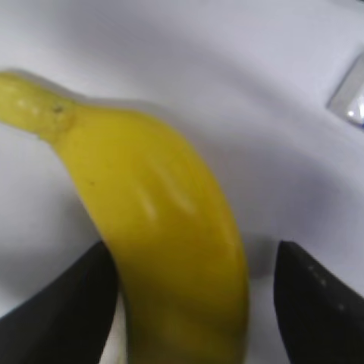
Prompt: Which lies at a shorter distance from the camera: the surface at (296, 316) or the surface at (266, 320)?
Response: The surface at (296, 316)

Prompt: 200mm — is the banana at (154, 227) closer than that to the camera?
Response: Yes

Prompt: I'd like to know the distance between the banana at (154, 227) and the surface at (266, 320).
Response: 62mm

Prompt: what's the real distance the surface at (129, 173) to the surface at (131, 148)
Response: 7mm

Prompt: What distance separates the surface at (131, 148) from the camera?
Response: 98mm

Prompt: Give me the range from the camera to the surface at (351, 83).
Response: 108mm

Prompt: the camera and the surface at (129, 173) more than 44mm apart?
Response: Yes

